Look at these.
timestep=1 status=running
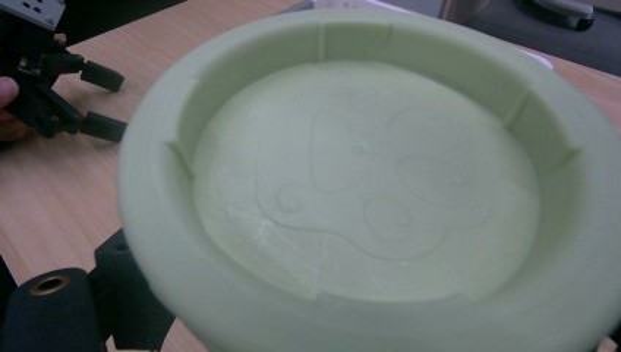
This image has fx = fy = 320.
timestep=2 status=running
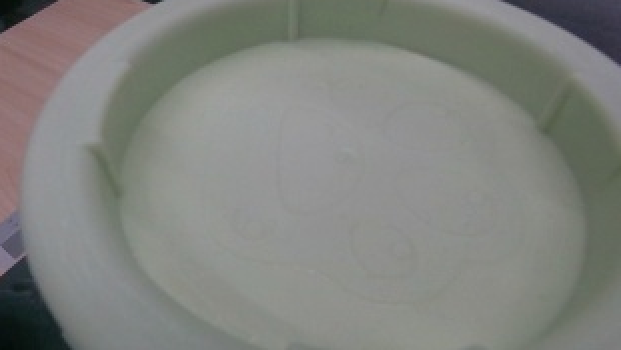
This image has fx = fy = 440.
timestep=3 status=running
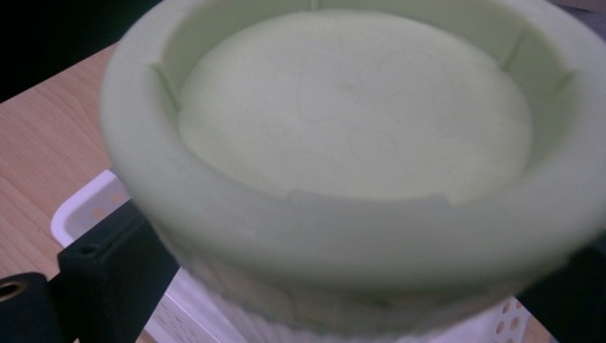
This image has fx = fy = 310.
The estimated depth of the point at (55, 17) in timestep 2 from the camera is 17.5 inches.
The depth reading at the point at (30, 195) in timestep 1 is 11.9 inches.
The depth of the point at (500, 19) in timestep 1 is 68.9 inches.
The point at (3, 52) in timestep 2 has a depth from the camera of 15.8 inches.
